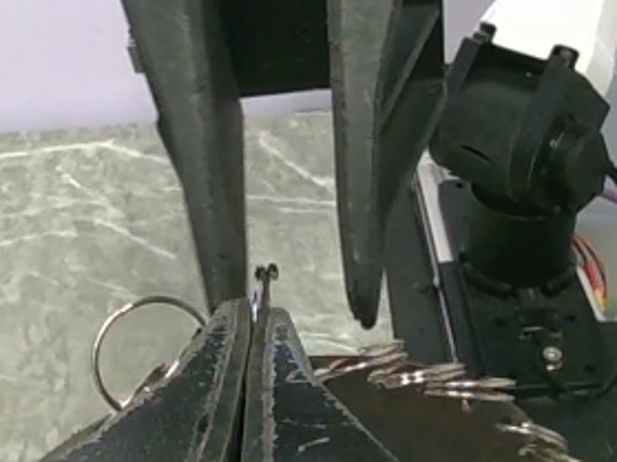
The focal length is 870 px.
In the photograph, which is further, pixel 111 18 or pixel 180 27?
pixel 111 18

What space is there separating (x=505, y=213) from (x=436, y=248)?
0.311ft

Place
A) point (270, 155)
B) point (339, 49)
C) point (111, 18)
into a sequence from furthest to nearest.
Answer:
point (111, 18) > point (270, 155) > point (339, 49)

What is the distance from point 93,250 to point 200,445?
0.525 meters

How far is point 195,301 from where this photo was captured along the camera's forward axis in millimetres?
544

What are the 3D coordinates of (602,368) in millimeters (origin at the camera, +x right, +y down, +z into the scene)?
(156, 73, 462)

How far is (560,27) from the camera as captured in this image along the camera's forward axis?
428 millimetres

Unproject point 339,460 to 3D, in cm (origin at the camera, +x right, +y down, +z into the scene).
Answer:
(0.3, 2.2, 8.4)

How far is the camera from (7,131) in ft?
2.606

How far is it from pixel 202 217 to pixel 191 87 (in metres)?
0.025

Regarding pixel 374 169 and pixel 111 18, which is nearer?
pixel 374 169

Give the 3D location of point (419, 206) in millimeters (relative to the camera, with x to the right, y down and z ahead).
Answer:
(78, -17, 613)

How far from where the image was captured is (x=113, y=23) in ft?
2.405

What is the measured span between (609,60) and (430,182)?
204mm

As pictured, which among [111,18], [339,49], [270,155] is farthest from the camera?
[111,18]

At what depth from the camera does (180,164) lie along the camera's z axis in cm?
16.6

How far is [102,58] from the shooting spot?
75.3 cm

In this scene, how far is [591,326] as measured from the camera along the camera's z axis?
48.6cm

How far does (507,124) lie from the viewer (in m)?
0.429

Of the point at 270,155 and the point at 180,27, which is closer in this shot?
the point at 180,27

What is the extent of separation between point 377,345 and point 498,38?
0.177m

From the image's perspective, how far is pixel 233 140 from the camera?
0.177 m

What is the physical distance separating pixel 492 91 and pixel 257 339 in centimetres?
33.5
